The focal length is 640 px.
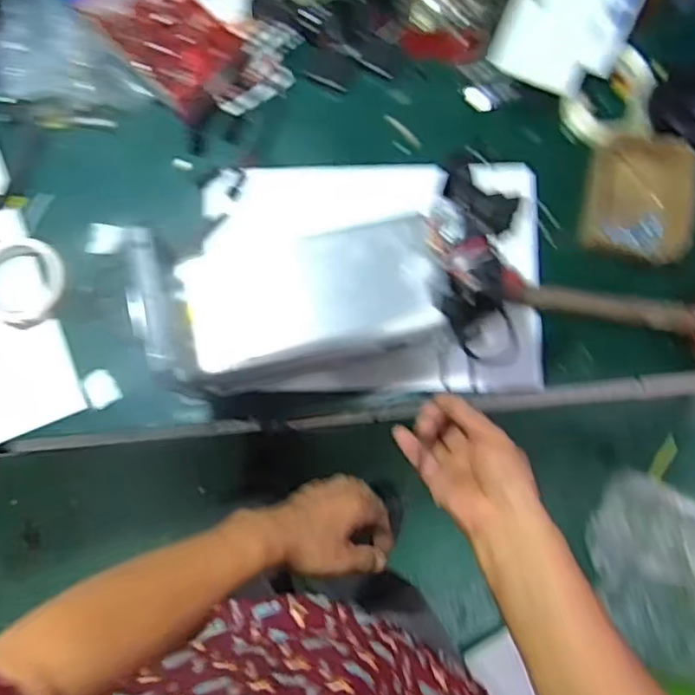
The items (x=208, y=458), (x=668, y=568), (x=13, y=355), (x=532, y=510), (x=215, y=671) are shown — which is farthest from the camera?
(x=208, y=458)

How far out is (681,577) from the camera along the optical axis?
1.194m

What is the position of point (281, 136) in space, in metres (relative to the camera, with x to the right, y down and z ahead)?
(-0.082, -0.262, 0.787)

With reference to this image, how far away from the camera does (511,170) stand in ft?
2.521

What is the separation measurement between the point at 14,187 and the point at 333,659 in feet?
2.241

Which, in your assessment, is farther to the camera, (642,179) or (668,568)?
(668,568)

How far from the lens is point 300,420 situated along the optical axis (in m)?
0.754

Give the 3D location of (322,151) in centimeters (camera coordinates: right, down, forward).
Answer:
(-3.1, -24.5, 79.0)

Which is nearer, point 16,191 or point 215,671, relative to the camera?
point 215,671

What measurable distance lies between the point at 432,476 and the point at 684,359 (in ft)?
1.186

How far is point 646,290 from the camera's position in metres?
0.745

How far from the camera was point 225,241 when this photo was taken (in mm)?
791

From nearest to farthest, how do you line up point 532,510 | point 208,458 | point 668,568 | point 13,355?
point 532,510 < point 13,355 < point 668,568 < point 208,458

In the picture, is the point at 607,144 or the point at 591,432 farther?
the point at 591,432

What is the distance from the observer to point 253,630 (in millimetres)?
425

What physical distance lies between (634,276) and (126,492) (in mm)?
1158

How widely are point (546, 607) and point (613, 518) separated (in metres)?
0.967

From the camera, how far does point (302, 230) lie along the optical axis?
31.15 inches

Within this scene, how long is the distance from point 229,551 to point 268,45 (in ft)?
1.979

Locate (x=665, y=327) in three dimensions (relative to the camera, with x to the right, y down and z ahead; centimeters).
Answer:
(36.7, -2.4, 73.7)

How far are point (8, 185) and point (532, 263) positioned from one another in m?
0.646

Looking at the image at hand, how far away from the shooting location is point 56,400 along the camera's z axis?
2.443 feet

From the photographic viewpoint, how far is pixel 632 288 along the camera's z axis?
74.8cm
